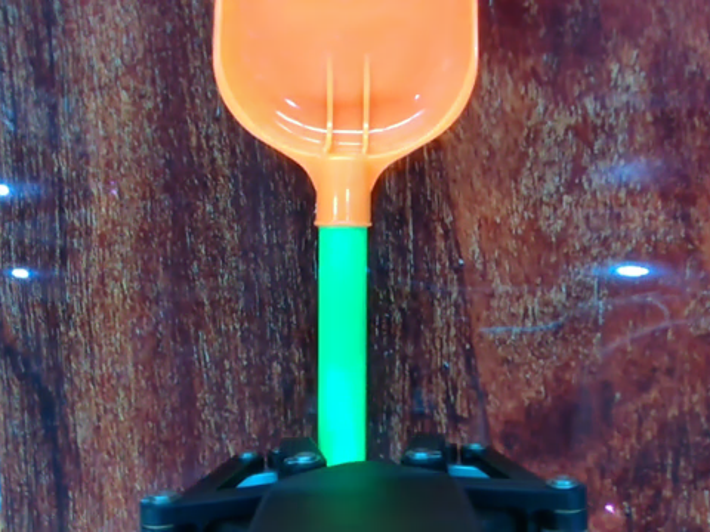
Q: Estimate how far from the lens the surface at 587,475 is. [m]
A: 0.289
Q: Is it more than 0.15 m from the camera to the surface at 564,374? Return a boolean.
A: true
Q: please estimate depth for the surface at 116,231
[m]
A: 0.296
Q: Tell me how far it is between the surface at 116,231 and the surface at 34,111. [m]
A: 0.063
